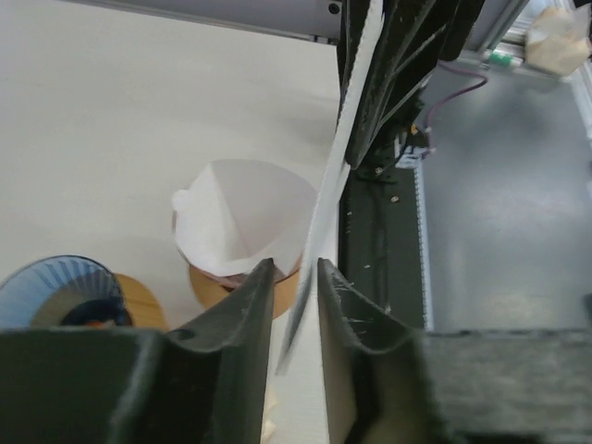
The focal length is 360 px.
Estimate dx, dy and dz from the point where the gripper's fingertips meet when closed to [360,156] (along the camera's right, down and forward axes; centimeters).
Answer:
(2.9, -4.8, 0.9)

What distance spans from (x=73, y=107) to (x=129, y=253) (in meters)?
0.29

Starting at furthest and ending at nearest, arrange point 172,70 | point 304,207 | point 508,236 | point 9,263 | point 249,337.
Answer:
point 172,70, point 508,236, point 9,263, point 304,207, point 249,337

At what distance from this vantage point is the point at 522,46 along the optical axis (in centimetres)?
82.2

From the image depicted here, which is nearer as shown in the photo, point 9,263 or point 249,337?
point 249,337

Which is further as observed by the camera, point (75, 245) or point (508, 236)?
point (508, 236)

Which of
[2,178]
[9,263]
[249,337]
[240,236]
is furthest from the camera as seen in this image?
[2,178]

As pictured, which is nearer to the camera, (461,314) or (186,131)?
(461,314)

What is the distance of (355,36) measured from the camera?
0.461 feet

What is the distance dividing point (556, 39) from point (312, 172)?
619 millimetres

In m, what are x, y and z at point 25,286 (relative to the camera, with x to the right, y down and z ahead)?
(-0.206, 0.046, 0.269)

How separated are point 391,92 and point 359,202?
0.43 metres

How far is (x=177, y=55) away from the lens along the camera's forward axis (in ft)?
2.23

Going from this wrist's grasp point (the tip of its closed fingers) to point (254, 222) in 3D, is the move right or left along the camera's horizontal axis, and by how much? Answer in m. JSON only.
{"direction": "left", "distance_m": 0.038}

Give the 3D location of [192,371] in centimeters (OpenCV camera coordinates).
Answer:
(-1.4, 1.9, 4.7)

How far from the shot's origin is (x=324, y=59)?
0.73 meters

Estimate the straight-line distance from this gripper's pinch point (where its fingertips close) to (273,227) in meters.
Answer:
0.17

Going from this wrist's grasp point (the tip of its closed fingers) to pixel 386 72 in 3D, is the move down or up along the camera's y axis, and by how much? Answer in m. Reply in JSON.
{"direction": "up", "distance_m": 0.077}

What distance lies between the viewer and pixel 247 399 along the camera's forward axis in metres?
0.08

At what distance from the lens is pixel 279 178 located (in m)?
0.30

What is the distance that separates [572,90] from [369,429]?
1.00 meters

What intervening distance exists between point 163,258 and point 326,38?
1.941 ft

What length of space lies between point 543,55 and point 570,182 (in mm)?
310

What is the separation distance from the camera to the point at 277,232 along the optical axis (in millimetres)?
318

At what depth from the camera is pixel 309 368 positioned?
1.552 ft

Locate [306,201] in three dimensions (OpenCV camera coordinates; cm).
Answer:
(0.6, -2.0, 29.9)

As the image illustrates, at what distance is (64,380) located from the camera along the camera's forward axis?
3.2cm
